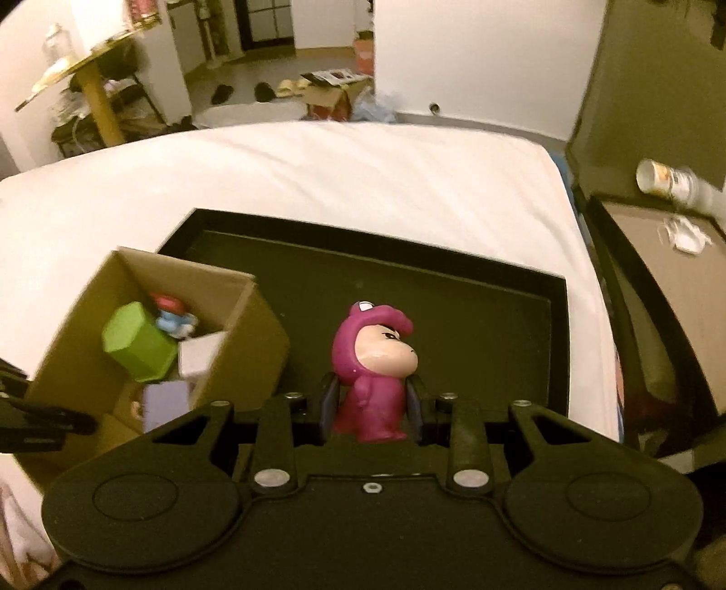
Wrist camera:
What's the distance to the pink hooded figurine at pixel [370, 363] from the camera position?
124 mm

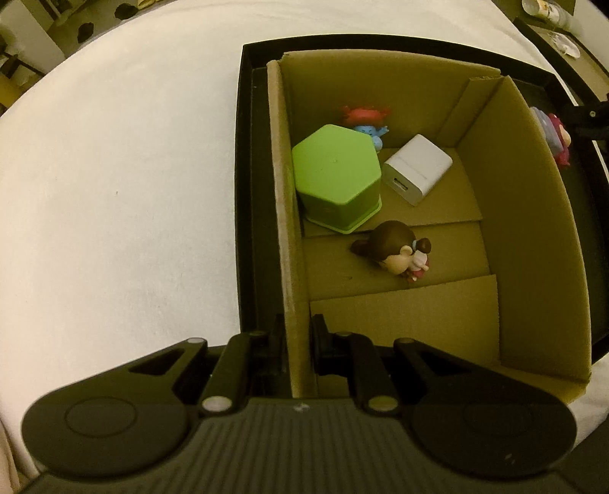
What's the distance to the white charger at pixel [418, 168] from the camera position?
181 mm

